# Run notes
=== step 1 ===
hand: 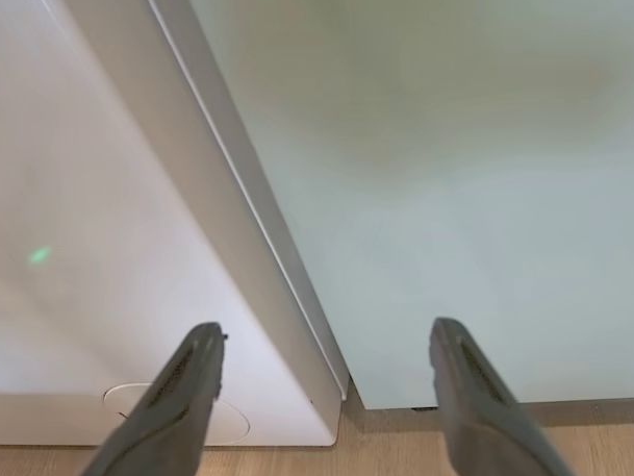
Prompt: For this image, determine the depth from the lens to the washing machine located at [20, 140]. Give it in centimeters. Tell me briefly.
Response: Roughly 20.4 cm from the viewpoint.

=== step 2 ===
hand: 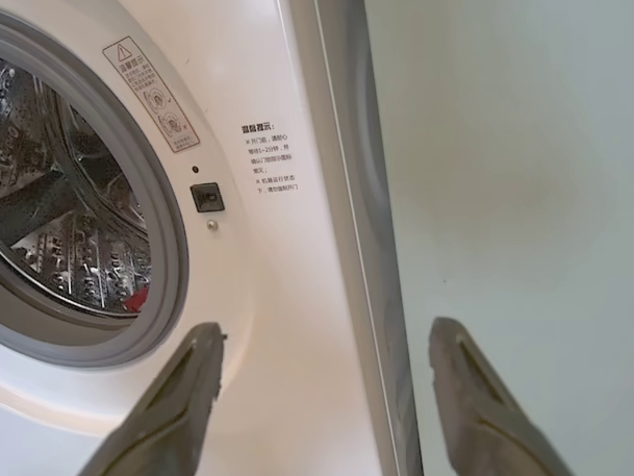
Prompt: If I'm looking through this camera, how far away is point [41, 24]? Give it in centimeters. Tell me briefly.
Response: Depth: 34.8 cm.

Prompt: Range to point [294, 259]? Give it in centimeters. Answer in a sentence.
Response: That's 37.3 cm.

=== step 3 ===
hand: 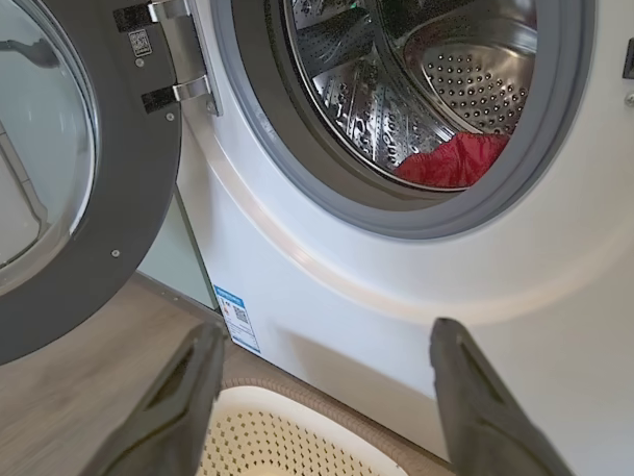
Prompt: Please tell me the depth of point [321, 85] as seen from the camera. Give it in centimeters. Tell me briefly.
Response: Depth: 63.9 cm.

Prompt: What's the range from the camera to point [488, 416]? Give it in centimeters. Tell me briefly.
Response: About 8.0 cm from the camera.

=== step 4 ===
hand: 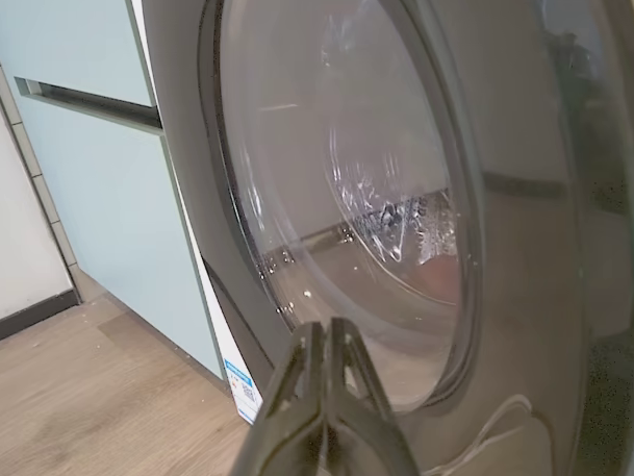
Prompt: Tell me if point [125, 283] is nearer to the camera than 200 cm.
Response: yes

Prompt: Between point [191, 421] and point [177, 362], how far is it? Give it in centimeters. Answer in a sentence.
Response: They're about 16.2 cm apart.

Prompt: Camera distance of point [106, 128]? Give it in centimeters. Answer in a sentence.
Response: The depth is 68.0 cm.

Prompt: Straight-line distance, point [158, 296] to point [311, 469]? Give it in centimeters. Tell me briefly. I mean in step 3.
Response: Somewhere around 56.4 cm.

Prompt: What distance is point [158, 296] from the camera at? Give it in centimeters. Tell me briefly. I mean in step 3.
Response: Approximately 102.9 cm.

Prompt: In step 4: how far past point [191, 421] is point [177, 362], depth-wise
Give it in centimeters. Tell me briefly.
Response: 13.6 cm farther.

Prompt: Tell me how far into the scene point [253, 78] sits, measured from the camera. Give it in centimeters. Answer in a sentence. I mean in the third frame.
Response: The depth is 49.7 cm.

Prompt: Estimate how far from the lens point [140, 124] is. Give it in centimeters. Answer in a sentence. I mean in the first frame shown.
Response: The camera is 19.5 cm from point [140, 124].

